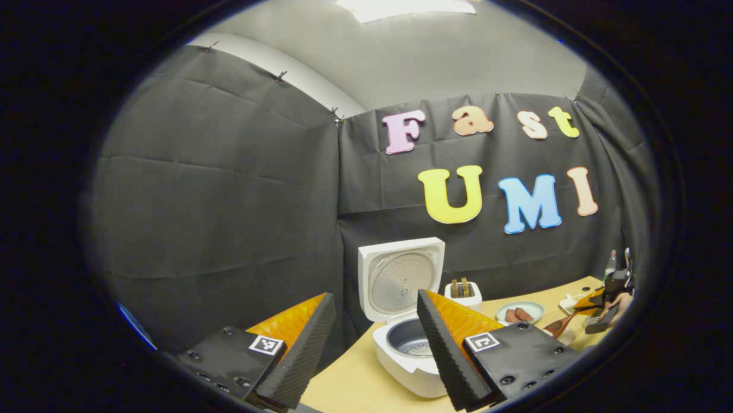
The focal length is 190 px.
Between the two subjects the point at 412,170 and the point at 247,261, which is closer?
the point at 247,261

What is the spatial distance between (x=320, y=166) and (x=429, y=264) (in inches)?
36.89

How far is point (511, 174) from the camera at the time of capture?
76.4cm

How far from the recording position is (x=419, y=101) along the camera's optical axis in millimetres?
1117

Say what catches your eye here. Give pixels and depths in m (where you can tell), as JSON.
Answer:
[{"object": "white rice cooker", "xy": [406, 366]}, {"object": "grey inner pot", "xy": [410, 342], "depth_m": 0.426}]

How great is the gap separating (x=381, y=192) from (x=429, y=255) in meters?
0.683

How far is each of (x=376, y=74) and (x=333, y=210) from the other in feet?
7.931

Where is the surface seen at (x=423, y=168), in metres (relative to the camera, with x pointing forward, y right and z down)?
(1.028, 0.320, -0.248)

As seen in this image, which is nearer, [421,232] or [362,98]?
[421,232]

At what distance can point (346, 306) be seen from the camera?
1.086 metres

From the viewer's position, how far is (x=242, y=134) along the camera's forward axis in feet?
2.133

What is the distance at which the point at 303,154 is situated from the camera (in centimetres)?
102.4

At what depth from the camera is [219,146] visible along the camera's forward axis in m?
0.544

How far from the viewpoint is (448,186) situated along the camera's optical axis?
3.091 feet

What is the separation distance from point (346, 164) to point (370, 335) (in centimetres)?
115.8

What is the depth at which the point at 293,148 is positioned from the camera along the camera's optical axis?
0.959m

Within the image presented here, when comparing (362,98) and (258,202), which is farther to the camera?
(362,98)

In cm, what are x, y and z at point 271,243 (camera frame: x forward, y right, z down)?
(74.8, -41.7, 18.1)
